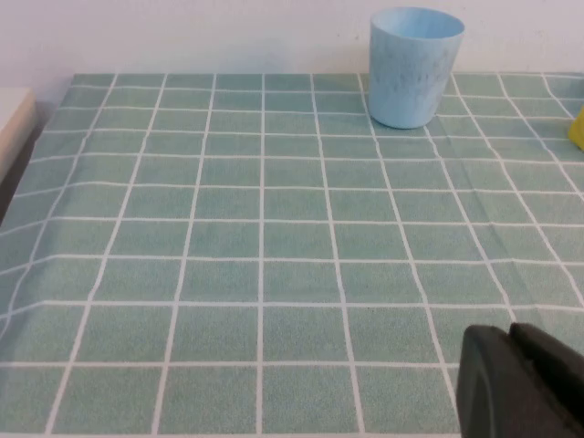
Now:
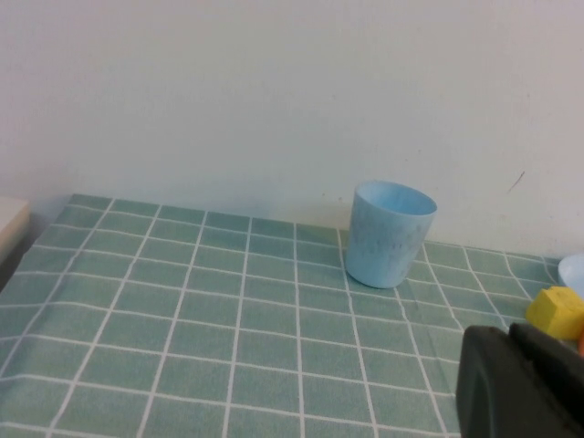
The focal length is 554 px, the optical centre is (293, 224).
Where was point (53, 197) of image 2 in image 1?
[55, 81]
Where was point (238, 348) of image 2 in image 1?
[265, 206]
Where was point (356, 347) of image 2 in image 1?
[387, 190]
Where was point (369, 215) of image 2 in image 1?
[388, 48]
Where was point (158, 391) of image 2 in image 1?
[189, 254]
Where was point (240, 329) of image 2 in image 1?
[265, 188]
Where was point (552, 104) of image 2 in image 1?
out of view
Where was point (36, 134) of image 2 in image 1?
[21, 14]
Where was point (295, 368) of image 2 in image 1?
[325, 218]
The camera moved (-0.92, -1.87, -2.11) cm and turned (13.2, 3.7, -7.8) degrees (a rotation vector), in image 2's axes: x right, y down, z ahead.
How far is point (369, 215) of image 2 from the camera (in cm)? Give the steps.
Same point in image 1: (388, 48)
Lens distortion: small
Without the rotation = (388, 48) rotated by (-13.2, -3.7, 7.8) degrees = (362, 193)
Parallax in y = 193 - 215 = -22 px
Pixels from centre = 193 - 224 = -31 px
Depth = (focal length * move down - pixels from centre * move ahead) / parallax = (554 * (-1.87) - (-31) * (-2.11)) / (-22) = (-1035.98 - 65.41) / (-22) = -1101.39 / (-22) = 50.1 cm
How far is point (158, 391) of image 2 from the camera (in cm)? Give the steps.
Same point in image 1: (189, 254)
Lens distortion: small
Without the rotation = (189, 254) rotated by (-13.2, -3.7, 7.8) degrees = (134, 369)
Parallax in x = 134 - 158 = -24 px
Pixels from centre = 134 - 293 = -159 px
Depth = (focal length * move right - pixels from centre * move ahead) / parallax = (554 * (-0.92) - (-159) * (-2.11)) / (-24) = (-509.68 - 335.49) / (-24) = -845.17 / (-24) = 35.2 cm
